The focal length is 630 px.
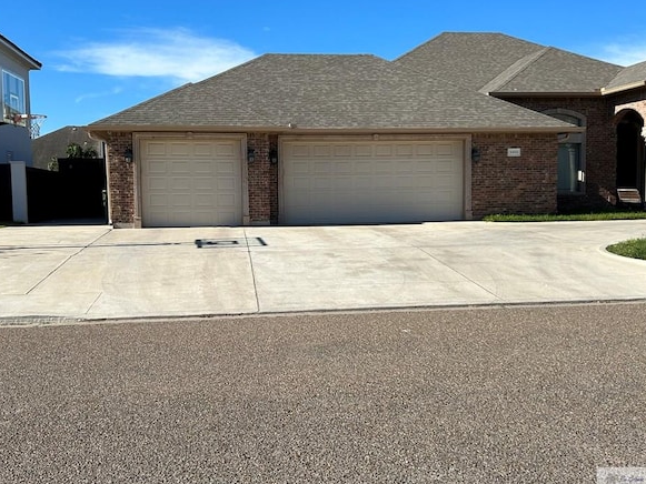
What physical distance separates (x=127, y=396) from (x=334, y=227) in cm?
1293

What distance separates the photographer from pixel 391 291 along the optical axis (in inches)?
353

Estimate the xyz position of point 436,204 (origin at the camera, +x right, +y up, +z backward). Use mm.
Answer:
(3398, 1116, -18837)

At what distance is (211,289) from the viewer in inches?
360

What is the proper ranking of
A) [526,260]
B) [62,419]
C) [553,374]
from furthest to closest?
1. [526,260]
2. [553,374]
3. [62,419]

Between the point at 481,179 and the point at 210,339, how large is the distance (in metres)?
13.9

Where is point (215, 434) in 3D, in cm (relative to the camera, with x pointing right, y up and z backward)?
(-68, -122, -397)

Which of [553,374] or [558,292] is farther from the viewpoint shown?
[558,292]

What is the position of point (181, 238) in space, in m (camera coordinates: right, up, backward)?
(-3.33, 0.09, -14.86)

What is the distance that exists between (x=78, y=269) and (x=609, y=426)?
901 centimetres

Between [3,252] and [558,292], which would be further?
[3,252]

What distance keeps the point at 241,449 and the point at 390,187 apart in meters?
15.3

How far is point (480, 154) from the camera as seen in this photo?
18.7 m

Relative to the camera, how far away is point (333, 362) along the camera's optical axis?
557 cm

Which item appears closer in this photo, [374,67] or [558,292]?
[558,292]

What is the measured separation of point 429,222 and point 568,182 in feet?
20.5

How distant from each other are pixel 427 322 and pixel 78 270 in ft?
20.8

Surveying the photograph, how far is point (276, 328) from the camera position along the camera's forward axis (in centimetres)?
700

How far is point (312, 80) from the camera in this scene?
20622mm

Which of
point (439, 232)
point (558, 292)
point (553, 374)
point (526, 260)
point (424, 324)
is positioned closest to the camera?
point (553, 374)

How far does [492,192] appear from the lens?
18850mm

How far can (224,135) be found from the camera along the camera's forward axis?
1748 centimetres

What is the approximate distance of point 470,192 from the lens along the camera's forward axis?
18.7 meters
